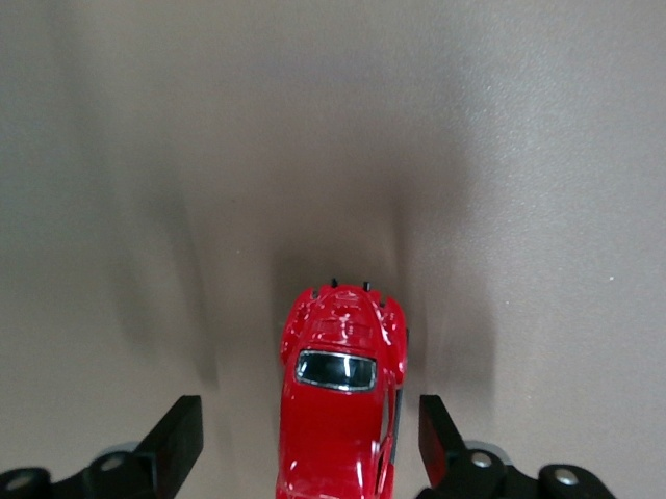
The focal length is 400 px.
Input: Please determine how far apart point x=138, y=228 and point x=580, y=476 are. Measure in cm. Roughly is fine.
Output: 16cm
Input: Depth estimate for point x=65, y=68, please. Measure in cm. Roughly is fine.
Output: 15cm
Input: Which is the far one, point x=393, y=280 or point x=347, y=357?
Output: Point x=393, y=280
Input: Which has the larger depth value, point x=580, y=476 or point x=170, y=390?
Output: Point x=170, y=390
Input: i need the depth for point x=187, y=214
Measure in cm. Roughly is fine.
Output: 16cm
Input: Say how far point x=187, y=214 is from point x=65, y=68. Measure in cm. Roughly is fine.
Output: 7cm
